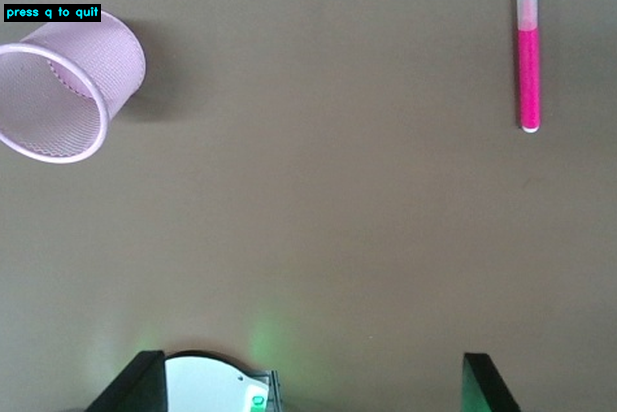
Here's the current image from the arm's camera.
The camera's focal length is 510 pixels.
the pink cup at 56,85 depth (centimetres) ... 42.2
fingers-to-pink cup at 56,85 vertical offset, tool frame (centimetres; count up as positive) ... 13.1
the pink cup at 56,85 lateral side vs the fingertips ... left
